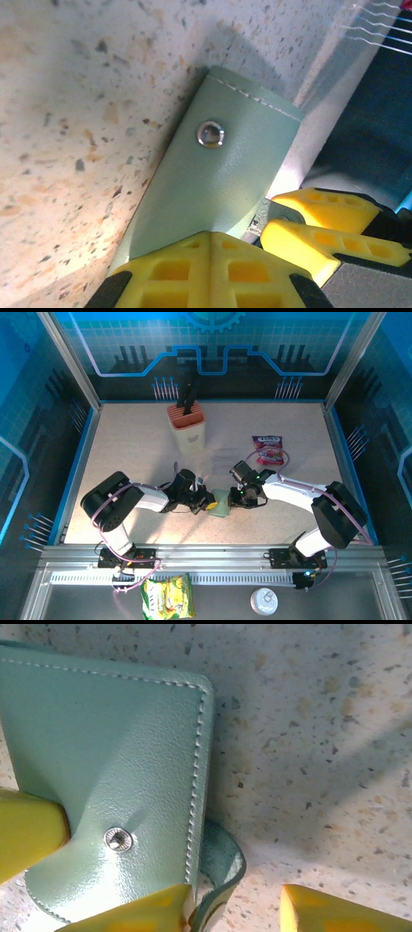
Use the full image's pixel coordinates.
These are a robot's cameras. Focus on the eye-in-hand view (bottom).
> Please tell me the depth of the holder @ (107,736) as seen from the camera. I need it in mm. A rough figure will do.
95
> Distance and direction, both horizontal and vertical, from the gripper's aim to the holder @ (107,736) in mm? A rough figure will do. Positive means right and down.
-38, -42
